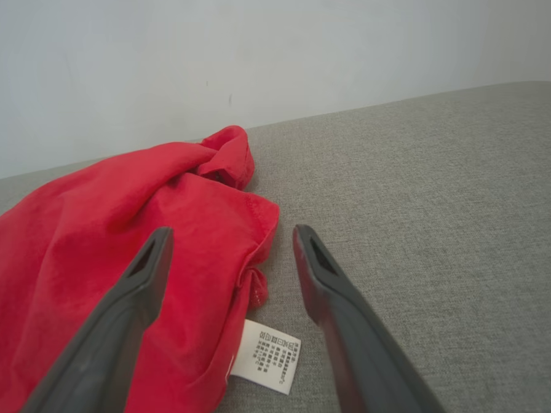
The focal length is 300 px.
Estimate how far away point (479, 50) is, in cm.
44.9
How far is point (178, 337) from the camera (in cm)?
14.0
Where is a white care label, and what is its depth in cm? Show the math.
Position in the image: (266, 356)
Edges: (257, 383), (277, 330)
Apparent span = √((277 − 257)² + (383 − 330)²) = 57 px
Actual span ≈ 2.6 cm
Distance from the camera = focal length × actual span / apparent span = 300 × 2.6 / 57 = 13.7 cm
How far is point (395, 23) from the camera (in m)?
0.440
